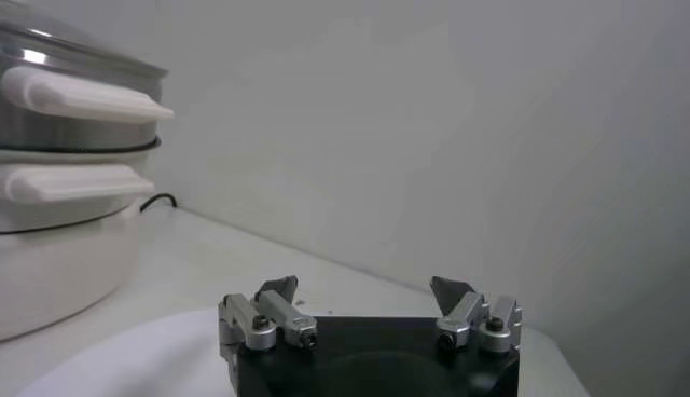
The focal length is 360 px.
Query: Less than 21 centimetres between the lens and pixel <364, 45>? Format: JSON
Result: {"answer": false}
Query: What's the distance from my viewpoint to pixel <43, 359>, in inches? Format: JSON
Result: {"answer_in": 9.8}
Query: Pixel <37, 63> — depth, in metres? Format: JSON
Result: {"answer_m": 0.214}
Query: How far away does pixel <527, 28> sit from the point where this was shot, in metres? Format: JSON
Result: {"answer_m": 0.449}
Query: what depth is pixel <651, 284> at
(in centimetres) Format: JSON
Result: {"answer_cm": 46.0}
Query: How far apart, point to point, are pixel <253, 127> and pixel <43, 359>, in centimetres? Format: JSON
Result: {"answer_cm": 40.0}
